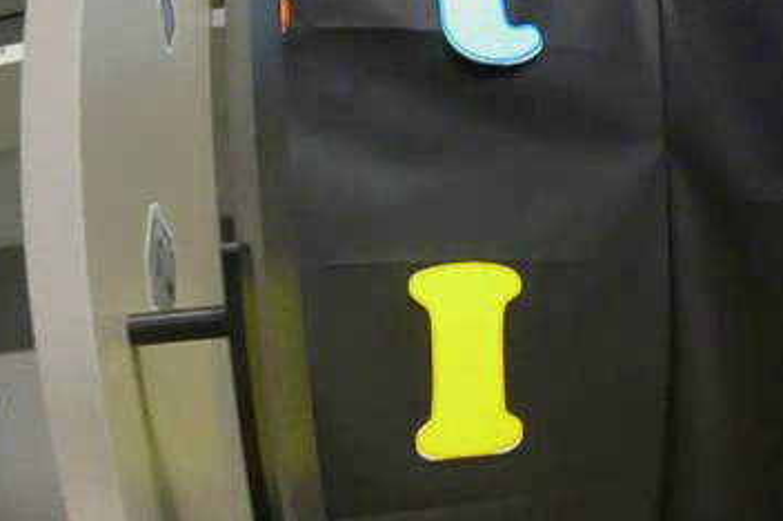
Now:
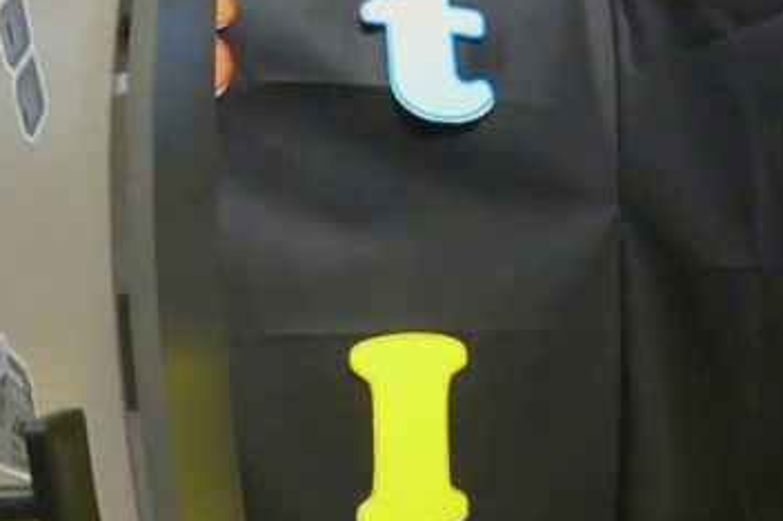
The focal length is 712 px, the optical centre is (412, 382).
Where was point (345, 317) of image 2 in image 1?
[405, 247]
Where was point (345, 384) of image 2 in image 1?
[405, 310]
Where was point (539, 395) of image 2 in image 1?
[591, 323]
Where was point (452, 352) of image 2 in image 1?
[507, 281]
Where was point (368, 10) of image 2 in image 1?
out of view
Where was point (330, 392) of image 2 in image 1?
[391, 319]
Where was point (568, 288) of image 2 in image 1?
[618, 224]
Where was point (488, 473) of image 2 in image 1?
[541, 398]
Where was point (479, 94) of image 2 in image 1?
[528, 38]
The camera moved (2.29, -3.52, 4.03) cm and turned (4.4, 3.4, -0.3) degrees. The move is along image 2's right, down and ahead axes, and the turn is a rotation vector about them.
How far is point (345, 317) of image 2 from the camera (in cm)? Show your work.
Match in image 1: (405, 247)
Lens distortion: too large to triangulate
Depth ≈ 98.6 cm
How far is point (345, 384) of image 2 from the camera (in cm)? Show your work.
Match in image 1: (405, 310)
Lens distortion: too large to triangulate
Depth ≈ 99.3 cm
